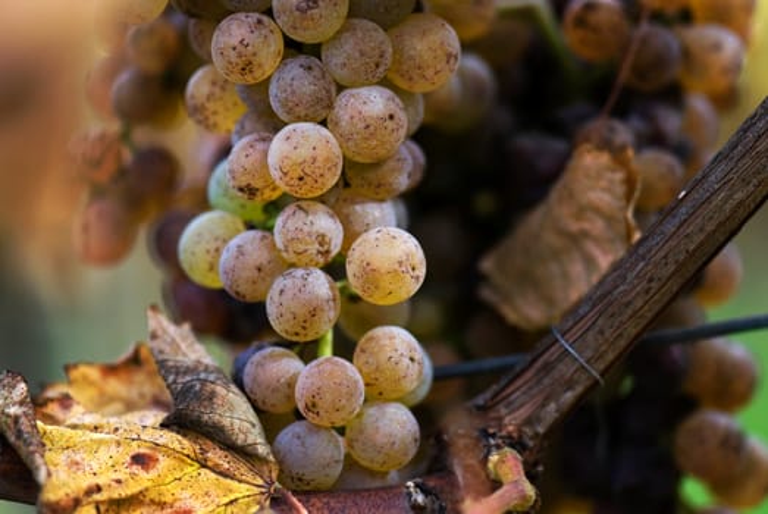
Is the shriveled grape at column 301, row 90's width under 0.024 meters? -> Yes.
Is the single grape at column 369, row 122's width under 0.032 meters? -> Yes.
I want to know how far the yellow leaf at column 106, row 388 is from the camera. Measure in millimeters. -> 342 millimeters.
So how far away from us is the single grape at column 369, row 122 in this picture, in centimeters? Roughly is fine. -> 30 centimeters.
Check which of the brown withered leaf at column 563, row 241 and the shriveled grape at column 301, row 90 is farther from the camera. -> The brown withered leaf.
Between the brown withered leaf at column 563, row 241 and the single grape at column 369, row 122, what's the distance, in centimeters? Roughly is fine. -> 8 centimeters.
